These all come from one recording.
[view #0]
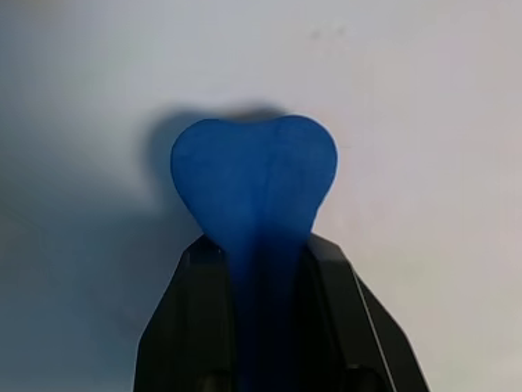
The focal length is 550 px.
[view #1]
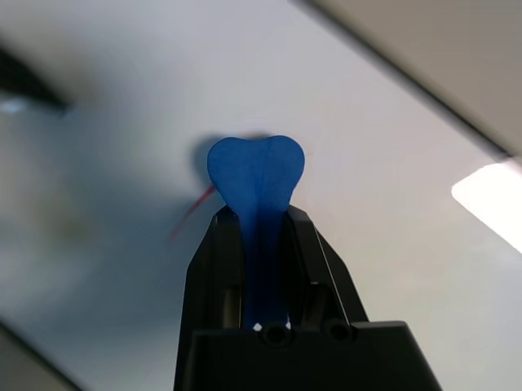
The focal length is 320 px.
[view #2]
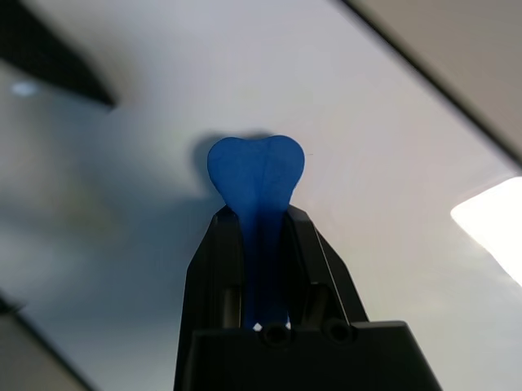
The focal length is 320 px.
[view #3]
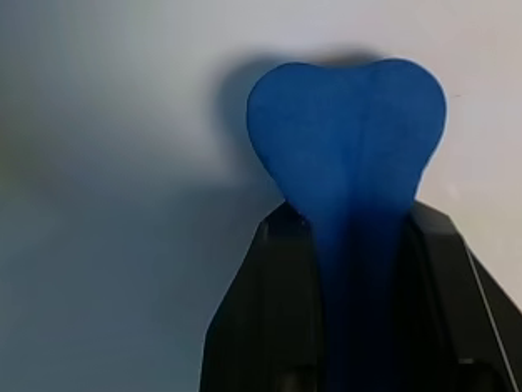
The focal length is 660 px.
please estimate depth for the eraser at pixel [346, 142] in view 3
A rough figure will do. 5 inches
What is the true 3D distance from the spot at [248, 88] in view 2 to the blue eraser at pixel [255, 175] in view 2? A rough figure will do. 2 inches
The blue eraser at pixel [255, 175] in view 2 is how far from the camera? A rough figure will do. 5 inches
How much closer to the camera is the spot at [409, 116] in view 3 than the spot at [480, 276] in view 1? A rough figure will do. 2 inches
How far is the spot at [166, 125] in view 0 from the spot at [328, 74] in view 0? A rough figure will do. 2 inches
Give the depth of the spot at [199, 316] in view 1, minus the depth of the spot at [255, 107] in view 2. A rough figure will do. -3 inches
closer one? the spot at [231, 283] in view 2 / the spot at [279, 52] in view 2 The spot at [231, 283] in view 2
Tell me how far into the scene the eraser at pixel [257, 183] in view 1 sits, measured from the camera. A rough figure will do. 5 inches
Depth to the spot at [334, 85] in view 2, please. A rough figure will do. 6 inches
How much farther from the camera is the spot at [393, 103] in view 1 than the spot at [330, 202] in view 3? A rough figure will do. 1 inch
